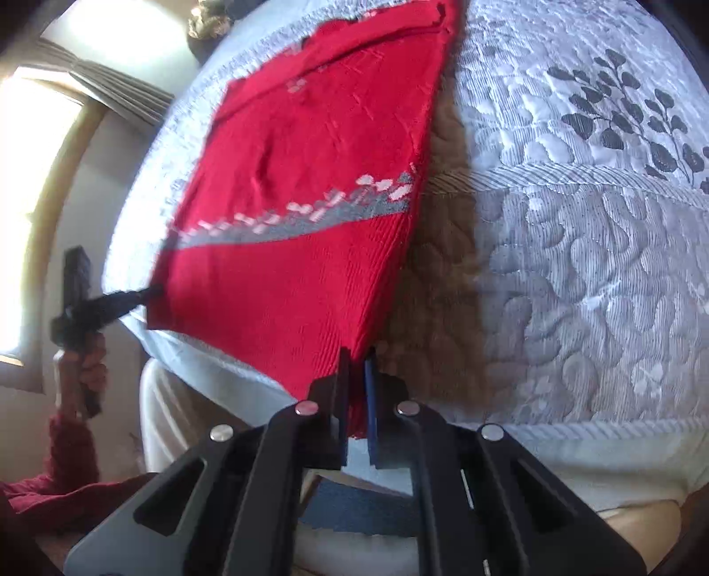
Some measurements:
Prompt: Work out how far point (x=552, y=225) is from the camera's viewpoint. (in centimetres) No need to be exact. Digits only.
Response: 12

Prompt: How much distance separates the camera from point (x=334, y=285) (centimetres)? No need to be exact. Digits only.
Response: 18

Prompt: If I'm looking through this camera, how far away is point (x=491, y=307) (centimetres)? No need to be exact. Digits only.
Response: 14

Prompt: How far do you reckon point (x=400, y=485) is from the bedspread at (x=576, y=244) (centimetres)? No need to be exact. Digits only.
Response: 19

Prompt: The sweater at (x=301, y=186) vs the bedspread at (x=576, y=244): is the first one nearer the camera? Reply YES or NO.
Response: NO

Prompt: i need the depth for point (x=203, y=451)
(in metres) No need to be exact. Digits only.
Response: 0.06

